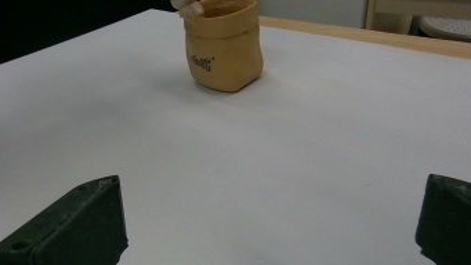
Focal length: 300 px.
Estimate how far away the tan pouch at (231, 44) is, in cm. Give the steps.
Actual size ≈ 7.4 cm
Edge pixels: (187, 48), (259, 42)
Size in pixels = √((259 − 187)² + (48 − 42)²) = 72 px
Depth = focal length × actual size / size in pixels = 300 × 7.4 / 72 = 30.8 cm
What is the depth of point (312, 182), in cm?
20.8
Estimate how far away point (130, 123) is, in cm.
30.0
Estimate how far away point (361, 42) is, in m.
0.379
